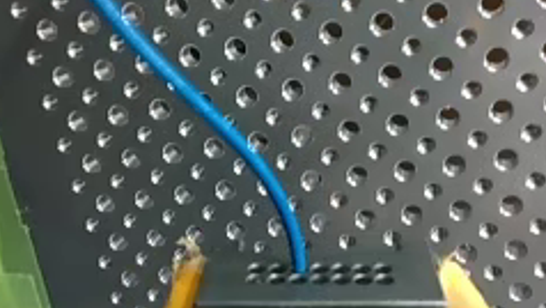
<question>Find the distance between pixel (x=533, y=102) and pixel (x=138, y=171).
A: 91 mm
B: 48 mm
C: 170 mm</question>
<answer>C</answer>
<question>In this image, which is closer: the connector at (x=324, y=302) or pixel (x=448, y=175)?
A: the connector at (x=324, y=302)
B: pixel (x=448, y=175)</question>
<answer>A</answer>
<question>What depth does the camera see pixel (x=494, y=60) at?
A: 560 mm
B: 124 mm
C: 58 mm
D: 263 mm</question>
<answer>D</answer>
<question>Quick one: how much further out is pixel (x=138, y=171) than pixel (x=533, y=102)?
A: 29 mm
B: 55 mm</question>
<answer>B</answer>
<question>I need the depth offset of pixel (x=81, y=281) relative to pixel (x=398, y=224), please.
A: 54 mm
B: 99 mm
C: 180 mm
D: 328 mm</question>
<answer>A</answer>
